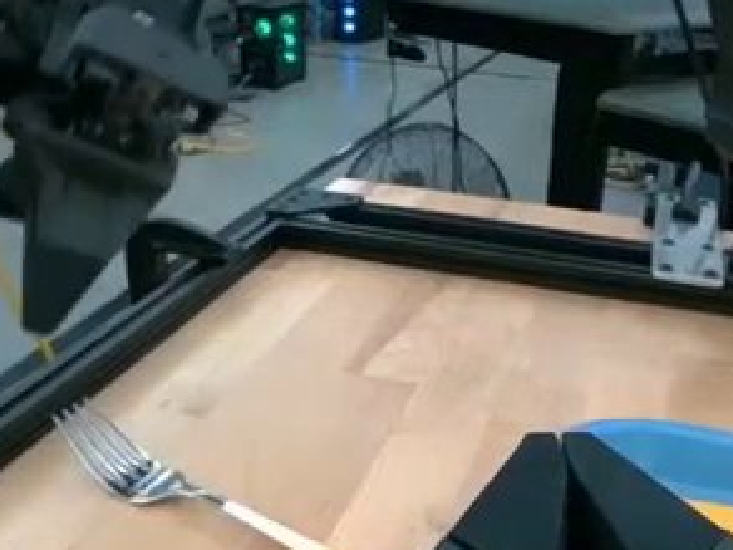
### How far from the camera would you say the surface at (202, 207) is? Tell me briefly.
I'd say 3.087 m.

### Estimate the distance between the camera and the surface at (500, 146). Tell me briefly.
About 3.123 m from the camera.

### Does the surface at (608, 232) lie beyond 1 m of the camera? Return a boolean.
false

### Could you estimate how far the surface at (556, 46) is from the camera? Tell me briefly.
0.964 m from the camera.

